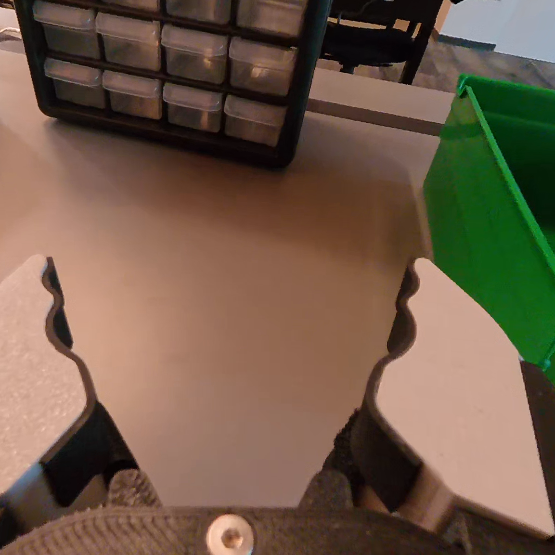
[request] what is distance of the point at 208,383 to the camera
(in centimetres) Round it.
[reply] Somewhere near 21 centimetres.
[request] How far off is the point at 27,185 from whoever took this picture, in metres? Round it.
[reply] 0.30 metres.
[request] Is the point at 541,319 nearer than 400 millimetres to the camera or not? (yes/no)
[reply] Yes.
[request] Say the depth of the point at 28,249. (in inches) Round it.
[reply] Its depth is about 10 inches.
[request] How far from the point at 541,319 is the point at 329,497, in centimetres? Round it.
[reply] Somewhere around 14 centimetres.
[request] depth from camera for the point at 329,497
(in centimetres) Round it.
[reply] Close to 6 centimetres.
